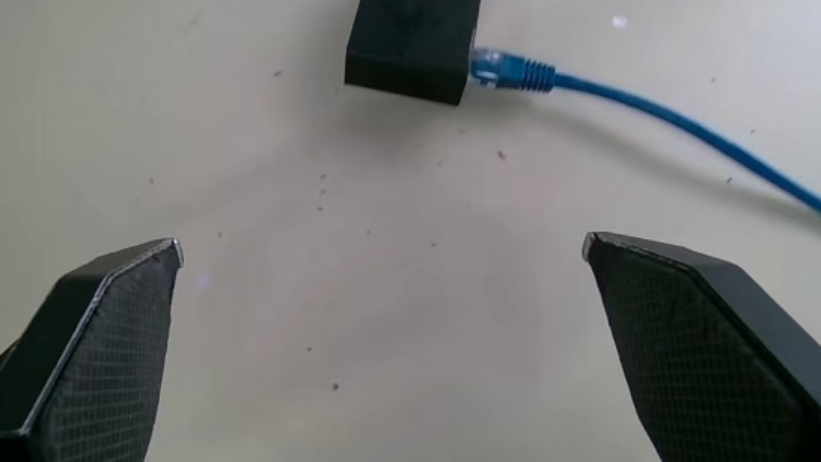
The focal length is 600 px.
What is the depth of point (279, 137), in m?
0.202
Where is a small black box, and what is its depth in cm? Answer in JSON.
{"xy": [412, 38], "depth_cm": 20.4}
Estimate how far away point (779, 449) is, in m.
0.061
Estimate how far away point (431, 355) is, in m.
0.164
